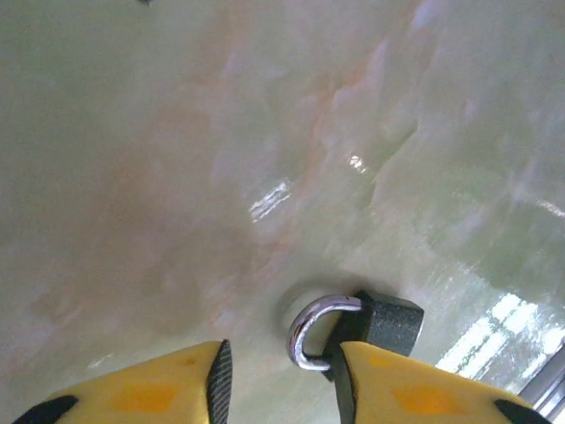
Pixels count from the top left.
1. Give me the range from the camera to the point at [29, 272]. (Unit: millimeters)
It's 76 mm away.
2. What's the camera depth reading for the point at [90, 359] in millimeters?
Somewhere near 89 mm.
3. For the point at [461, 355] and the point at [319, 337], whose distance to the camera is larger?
It's the point at [461, 355].
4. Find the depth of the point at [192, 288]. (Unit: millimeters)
About 96 mm.
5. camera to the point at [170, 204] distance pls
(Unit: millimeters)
Its depth is about 85 mm.
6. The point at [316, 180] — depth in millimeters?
Somewhere near 102 mm.
